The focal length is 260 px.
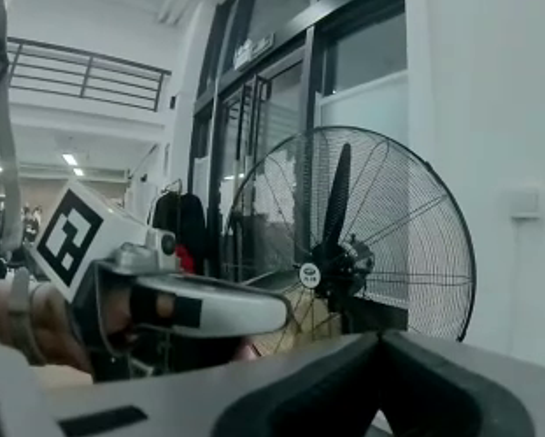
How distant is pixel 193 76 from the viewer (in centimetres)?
378.5

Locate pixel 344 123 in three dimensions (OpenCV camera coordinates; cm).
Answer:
(40.9, -58.3, 153.1)

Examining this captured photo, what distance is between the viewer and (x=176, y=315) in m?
0.178

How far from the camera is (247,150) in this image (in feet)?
7.952

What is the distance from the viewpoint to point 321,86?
1727 mm

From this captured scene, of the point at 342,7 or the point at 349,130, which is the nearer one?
the point at 349,130

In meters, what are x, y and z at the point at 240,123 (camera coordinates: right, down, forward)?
(-0.324, -0.871, 2.529)

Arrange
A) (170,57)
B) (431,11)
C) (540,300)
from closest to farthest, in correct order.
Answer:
(540,300) → (431,11) → (170,57)

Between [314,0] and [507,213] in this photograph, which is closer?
[507,213]

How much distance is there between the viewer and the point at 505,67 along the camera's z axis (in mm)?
487

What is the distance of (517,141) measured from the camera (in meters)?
0.480

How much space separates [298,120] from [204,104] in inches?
85.13

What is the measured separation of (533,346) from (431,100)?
0.838m

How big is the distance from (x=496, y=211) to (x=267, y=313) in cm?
71.2

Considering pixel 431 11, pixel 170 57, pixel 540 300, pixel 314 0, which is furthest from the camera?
pixel 170 57

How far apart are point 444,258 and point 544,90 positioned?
0.557m

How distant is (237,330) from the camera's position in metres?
0.176

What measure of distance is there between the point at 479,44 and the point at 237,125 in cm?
238.9

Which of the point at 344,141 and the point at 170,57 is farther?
the point at 170,57

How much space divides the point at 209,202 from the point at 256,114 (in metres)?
1.149

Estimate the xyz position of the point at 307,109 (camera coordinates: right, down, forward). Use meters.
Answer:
(0.198, -0.715, 1.692)

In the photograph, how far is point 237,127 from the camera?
256.5cm

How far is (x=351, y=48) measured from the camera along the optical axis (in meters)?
1.549
